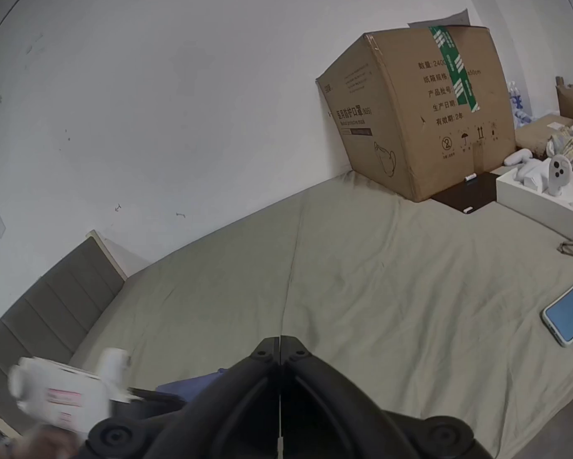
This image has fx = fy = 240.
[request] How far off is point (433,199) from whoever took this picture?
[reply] Approximately 605 millimetres.
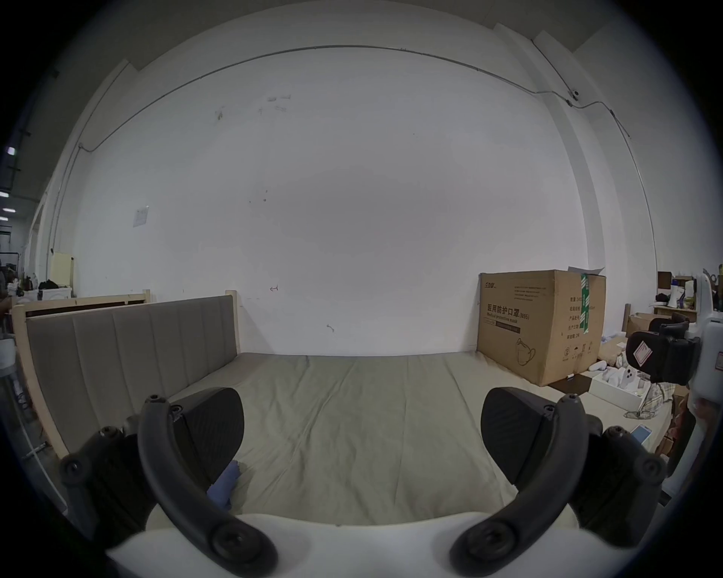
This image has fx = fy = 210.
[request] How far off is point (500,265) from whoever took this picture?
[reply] Approximately 1246 millimetres.
